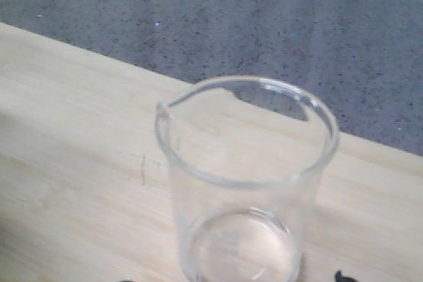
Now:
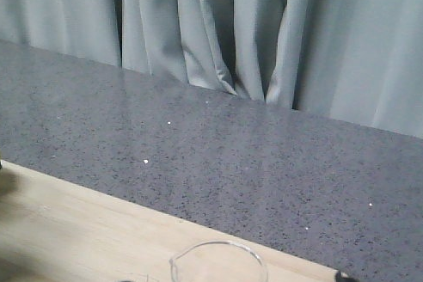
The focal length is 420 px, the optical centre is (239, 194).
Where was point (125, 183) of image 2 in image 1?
[127, 48]
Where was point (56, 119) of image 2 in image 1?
out of view
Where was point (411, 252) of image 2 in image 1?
out of view
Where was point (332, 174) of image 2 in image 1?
[411, 45]
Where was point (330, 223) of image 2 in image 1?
[411, 104]
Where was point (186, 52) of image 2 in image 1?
out of view
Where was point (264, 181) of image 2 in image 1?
[316, 51]
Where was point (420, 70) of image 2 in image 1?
out of view
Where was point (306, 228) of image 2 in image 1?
[376, 109]
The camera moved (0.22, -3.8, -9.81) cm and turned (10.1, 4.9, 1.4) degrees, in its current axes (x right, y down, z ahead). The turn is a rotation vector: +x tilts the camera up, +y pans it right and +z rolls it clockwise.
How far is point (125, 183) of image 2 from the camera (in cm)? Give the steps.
In image 1: (127, 48)
Lens distortion: small
Corrected for the turn = (127, 48) rotated by (-10.1, -4.9, -1.4) degrees = (91, 127)
Shift in y = 127 − 183 = -56 px
Pixels from centre = 127 − 194 = -67 px
Depth = (focal length × move down − pixels from centre × move ahead) ÷ shift = (420 × (-3.8) − (-67) × (-9.81)) ÷ (-56) = (-1596 − 657.27) ÷ (-56) = -2253.27 ÷ (-56) = 40.2 cm
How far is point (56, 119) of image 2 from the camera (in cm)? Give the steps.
In image 1: out of view, so can't triangulate
Depth ≈ 50.8 cm
